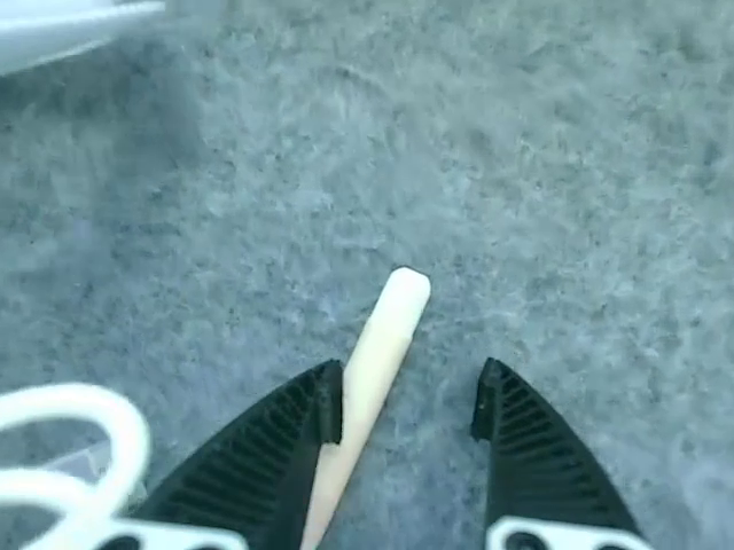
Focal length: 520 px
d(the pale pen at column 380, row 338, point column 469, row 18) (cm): 8.6
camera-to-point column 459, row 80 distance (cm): 13.5
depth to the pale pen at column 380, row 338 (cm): 12.6
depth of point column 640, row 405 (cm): 12.3
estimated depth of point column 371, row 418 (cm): 12.8
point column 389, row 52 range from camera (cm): 13.9
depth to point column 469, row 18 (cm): 13.6
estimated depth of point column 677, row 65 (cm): 12.7
